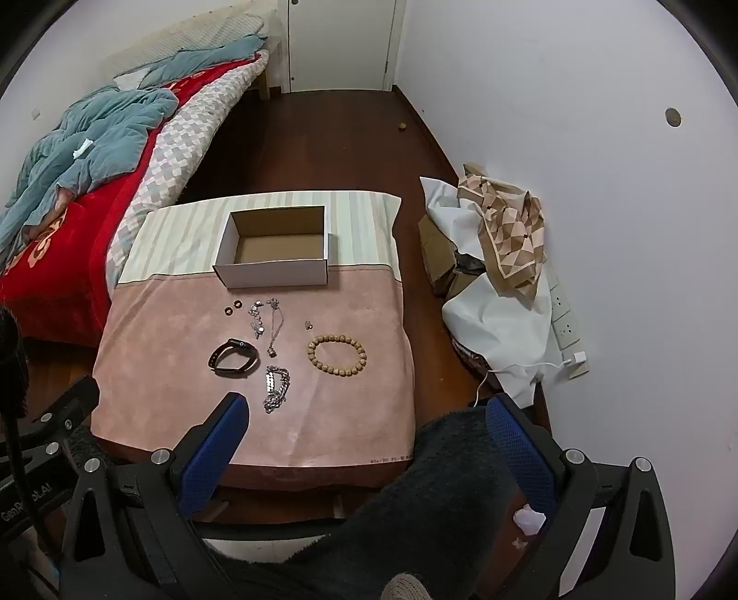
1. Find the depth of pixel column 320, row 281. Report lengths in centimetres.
46.2
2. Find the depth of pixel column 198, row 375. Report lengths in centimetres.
38.1
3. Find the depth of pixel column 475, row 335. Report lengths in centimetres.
78.1
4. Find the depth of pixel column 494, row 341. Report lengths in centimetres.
73.6
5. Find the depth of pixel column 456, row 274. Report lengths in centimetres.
83.8
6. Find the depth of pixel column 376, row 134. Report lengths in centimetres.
150.7
